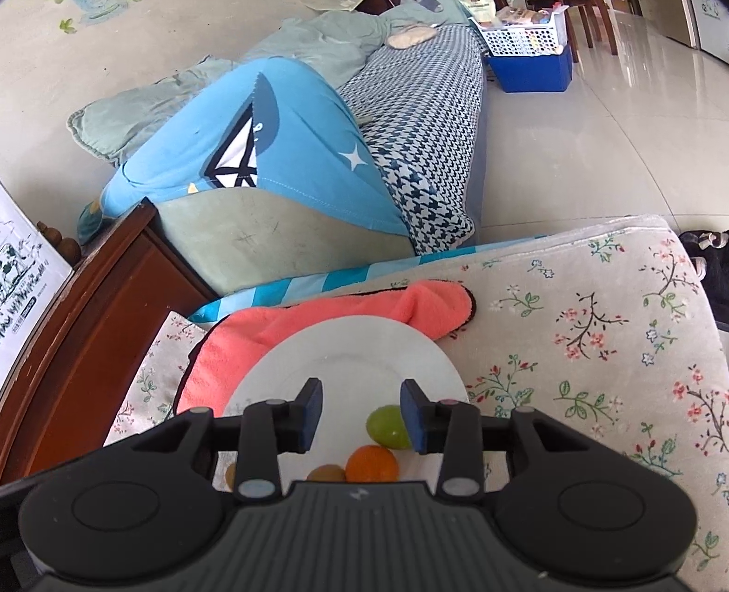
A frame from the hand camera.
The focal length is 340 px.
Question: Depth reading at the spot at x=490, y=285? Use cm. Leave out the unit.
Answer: 26.8

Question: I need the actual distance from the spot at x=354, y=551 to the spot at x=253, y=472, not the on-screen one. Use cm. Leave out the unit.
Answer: 2.8

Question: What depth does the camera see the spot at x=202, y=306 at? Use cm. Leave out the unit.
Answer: 48.8

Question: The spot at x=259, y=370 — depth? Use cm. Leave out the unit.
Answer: 28.2

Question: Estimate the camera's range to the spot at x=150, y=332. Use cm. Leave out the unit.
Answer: 40.2

